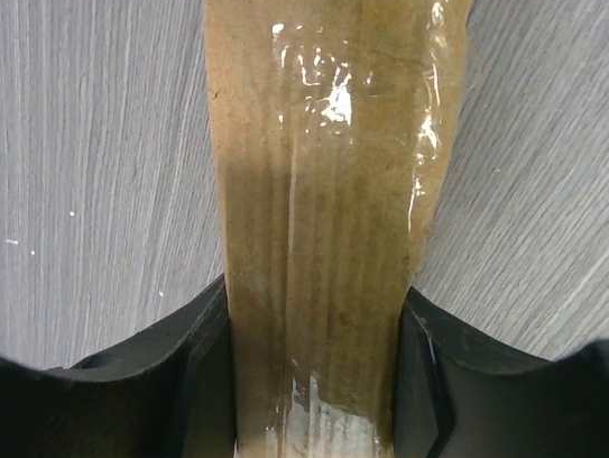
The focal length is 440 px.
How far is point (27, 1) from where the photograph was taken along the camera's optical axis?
22.3 centimetres

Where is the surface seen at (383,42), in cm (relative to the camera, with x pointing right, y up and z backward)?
(1.5, 3.5, -8.2)

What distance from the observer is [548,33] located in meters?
0.148

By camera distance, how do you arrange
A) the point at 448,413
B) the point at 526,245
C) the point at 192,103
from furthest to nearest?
the point at 192,103 > the point at 526,245 > the point at 448,413

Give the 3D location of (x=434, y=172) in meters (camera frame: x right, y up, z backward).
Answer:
(0.027, 0.012, -0.091)

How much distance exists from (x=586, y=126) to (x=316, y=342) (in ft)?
0.427

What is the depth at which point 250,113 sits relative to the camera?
0.294ft

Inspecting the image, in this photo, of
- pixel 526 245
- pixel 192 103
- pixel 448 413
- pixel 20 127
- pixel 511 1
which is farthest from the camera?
pixel 20 127

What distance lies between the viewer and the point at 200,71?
0.204m

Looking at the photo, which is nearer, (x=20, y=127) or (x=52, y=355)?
(x=20, y=127)

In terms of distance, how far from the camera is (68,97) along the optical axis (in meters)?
0.238

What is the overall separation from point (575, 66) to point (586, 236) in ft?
0.217

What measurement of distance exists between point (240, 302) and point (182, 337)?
0.021 meters

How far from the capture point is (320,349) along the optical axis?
0.339ft

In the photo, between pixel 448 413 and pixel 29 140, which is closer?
pixel 448 413

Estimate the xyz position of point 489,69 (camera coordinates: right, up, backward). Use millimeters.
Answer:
(69, 60, -160)

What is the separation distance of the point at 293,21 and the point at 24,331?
14.09 inches

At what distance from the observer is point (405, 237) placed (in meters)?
0.096

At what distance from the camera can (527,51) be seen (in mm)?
153

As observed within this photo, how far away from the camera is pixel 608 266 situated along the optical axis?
172 mm

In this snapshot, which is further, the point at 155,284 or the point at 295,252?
the point at 155,284

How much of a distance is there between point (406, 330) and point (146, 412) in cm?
5.6

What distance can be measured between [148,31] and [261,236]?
0.156 metres
